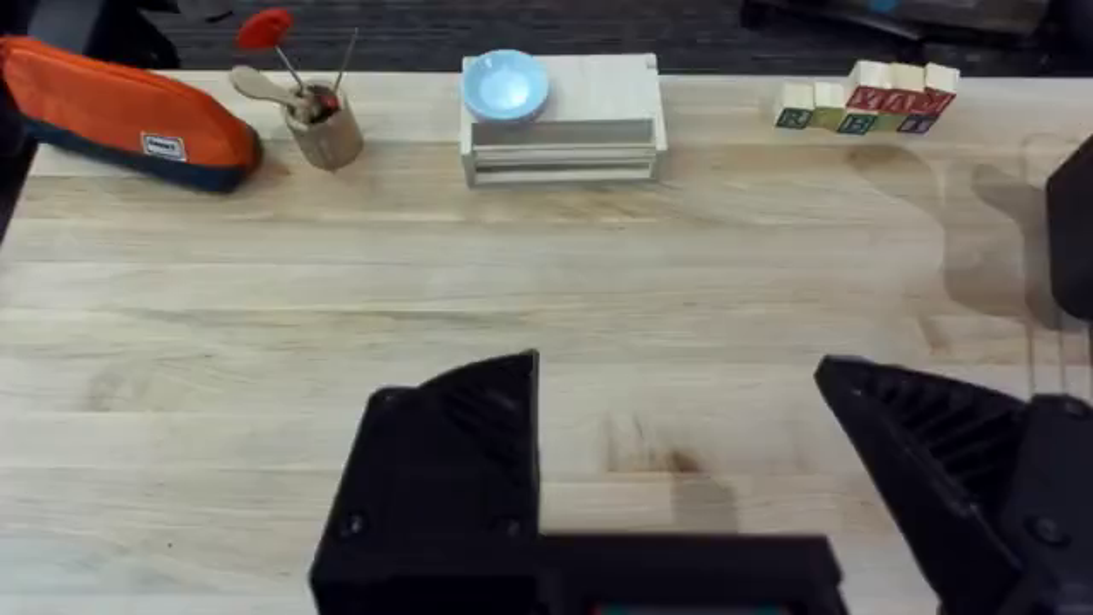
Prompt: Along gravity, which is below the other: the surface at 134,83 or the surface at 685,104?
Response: surface at 685,104

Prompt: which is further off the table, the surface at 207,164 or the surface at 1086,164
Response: surface at 1086,164

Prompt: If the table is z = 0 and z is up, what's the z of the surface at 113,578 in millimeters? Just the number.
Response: 0

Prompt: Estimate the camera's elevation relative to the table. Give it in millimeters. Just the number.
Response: 508

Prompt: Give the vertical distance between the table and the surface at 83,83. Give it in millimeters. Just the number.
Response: 88

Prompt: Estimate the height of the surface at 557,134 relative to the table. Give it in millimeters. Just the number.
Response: 44

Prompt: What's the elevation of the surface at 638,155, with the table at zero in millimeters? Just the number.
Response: 42

